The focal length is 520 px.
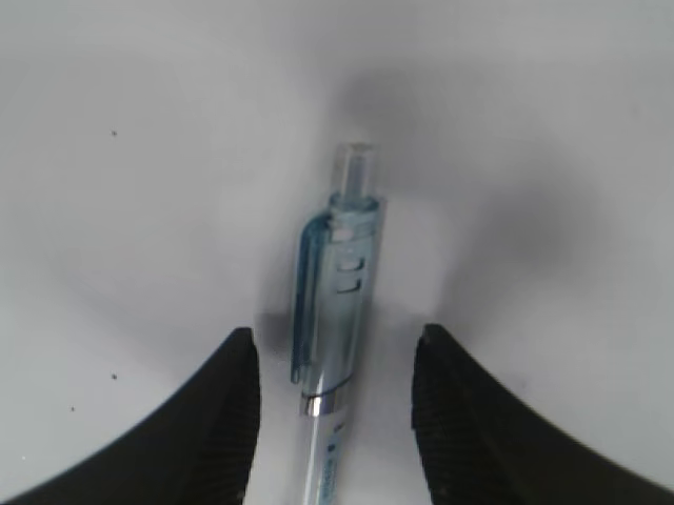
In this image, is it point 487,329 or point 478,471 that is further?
point 487,329

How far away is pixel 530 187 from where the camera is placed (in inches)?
4.28

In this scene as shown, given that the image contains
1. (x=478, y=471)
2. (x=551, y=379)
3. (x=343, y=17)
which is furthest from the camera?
(x=551, y=379)

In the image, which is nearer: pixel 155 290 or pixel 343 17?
pixel 343 17

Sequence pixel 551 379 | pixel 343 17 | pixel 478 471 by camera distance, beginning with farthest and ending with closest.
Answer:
1. pixel 551 379
2. pixel 343 17
3. pixel 478 471

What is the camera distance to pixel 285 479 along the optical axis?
0.460 feet

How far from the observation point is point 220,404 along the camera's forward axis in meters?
0.084

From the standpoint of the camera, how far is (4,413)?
142mm

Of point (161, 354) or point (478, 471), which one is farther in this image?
point (161, 354)

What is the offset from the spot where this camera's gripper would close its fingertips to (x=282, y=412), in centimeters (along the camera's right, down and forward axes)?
(-1.3, 2.1, 1.2)

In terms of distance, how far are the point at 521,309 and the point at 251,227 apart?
0.064 metres

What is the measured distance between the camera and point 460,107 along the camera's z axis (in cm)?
10.5

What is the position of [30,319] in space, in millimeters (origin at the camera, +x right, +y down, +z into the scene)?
(-78, 22, 131)

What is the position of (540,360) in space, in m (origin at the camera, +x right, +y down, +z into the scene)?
(0.047, 0.030, 0.122)

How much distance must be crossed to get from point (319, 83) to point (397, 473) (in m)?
0.101

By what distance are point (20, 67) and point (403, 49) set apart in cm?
8.0

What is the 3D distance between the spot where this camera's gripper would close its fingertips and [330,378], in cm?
0.9

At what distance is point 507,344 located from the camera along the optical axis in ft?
0.399

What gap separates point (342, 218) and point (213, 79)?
1.54 inches

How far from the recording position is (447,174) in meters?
0.109

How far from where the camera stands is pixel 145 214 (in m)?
0.119

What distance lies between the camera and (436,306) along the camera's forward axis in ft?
0.394

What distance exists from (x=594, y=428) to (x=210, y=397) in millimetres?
95

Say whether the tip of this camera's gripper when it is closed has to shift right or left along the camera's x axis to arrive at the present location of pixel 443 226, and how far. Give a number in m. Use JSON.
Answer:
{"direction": "right", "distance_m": 0.024}

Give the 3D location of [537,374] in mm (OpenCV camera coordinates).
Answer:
(47, 34, 123)

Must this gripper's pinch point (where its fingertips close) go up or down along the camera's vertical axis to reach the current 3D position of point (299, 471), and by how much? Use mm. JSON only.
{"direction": "down", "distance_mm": 34}
